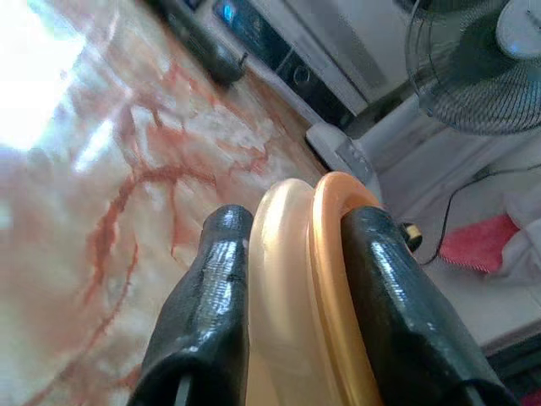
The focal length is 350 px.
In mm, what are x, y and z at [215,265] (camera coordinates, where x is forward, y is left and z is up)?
(71, 12, -13)

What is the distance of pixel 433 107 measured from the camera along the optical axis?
2.250ft

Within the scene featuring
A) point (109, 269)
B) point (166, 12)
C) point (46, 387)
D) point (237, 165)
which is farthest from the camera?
point (166, 12)

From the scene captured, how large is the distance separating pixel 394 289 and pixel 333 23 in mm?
977

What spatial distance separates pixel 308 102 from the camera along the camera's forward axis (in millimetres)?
1029

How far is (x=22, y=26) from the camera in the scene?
0.794ft

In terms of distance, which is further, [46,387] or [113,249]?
[113,249]

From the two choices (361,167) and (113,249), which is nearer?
(113,249)

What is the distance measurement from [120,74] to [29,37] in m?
0.072

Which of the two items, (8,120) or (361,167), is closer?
(8,120)

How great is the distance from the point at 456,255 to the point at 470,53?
17.26 inches

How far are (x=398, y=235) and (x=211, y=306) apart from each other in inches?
1.87

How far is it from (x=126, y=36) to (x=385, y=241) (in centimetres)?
39.4

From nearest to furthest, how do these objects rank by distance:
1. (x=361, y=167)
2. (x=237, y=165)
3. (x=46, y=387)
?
1. (x=46, y=387)
2. (x=237, y=165)
3. (x=361, y=167)

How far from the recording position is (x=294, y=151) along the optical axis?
0.588 meters

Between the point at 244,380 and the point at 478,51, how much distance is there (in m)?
0.709

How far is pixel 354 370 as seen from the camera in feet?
0.205

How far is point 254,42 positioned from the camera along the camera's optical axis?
34.41 inches

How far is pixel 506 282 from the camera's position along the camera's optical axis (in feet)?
2.520

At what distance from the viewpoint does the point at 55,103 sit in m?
0.214

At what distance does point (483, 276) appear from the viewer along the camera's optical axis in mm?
800

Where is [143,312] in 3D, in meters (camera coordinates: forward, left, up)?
(0.166, 0.064, -0.053)

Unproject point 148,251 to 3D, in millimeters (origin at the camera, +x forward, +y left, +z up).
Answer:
(193, 72, -27)
